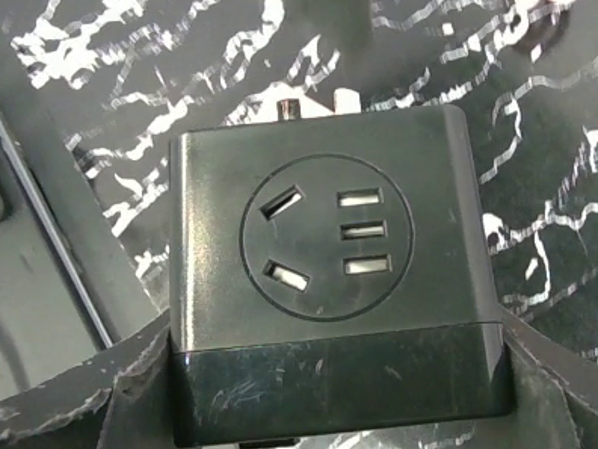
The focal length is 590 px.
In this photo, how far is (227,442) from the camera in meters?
0.099

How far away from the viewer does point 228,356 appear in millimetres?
102

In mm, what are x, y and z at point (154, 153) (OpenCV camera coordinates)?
(-96, -48, 408)

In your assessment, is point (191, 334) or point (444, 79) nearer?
point (191, 334)

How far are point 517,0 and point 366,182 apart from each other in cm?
33.2

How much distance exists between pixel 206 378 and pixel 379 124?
0.055 metres

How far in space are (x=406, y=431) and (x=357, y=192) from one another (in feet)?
0.820

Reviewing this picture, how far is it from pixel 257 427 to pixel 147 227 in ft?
1.018

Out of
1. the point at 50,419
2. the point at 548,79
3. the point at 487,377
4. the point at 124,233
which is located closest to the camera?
the point at 50,419

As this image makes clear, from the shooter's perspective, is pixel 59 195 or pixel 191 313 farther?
pixel 59 195

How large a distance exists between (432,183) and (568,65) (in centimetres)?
30.5

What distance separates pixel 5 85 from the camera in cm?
45.6

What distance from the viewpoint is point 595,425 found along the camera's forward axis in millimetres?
66

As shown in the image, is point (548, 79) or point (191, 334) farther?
point (548, 79)

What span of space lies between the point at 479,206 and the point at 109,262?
12.95 inches

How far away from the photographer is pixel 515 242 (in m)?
0.336

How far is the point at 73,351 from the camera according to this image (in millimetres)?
379

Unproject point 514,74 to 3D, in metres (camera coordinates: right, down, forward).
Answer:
(0.136, -0.095, 0.365)

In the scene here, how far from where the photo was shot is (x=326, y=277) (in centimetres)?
10.4

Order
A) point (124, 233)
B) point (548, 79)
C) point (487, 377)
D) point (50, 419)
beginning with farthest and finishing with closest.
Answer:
point (124, 233) > point (548, 79) > point (487, 377) > point (50, 419)

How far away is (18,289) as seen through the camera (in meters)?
0.399

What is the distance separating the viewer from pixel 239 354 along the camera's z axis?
101 millimetres

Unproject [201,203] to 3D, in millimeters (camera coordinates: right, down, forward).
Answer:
(-18, -4, 110)
